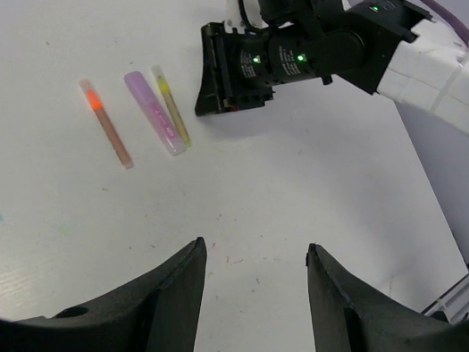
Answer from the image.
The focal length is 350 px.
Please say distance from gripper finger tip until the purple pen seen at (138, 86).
384 mm.
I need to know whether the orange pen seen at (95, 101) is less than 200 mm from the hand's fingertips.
Nope.
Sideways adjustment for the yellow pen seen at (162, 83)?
150 mm left.
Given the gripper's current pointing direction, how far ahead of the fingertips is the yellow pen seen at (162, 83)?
356 mm.
